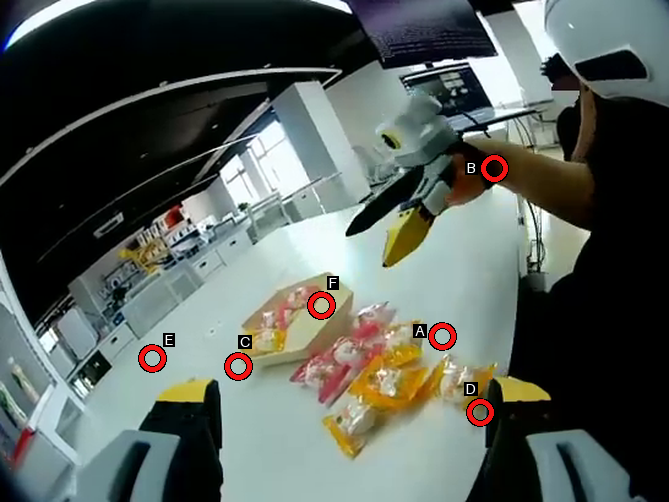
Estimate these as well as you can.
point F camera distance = 43.0 centimeters
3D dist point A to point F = 22.4 centimeters
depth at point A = 25.5 centimeters
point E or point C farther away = point E
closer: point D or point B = point D
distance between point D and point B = 27.0 centimeters
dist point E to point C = 45.5 centimeters
